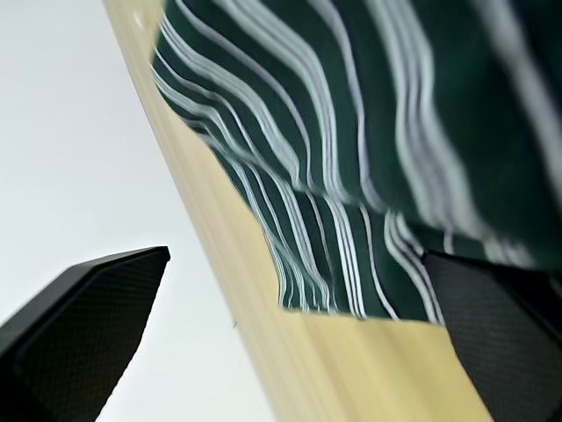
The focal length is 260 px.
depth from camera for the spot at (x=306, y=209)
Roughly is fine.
approx. 16 centimetres
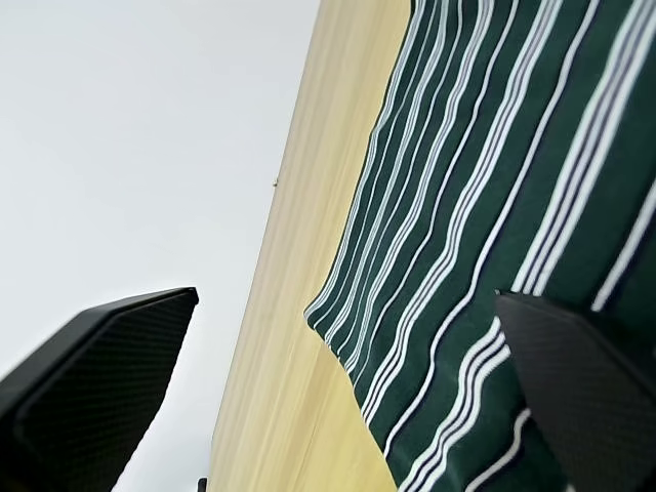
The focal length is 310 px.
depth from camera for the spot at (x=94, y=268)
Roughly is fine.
approx. 63 centimetres
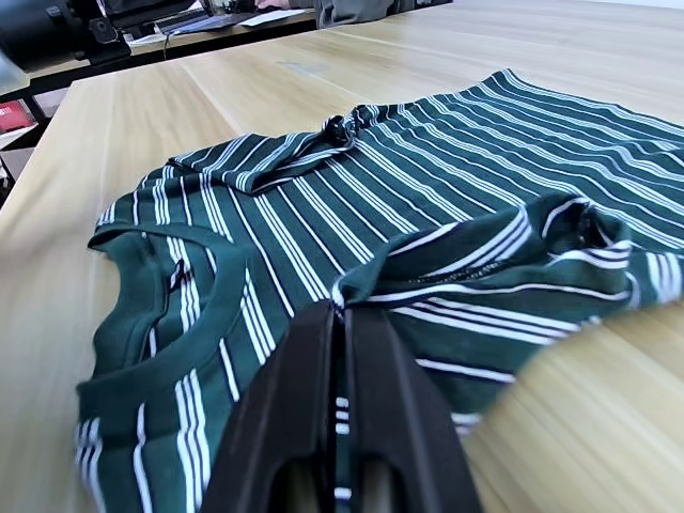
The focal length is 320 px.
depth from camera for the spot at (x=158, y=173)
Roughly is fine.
approx. 29 centimetres
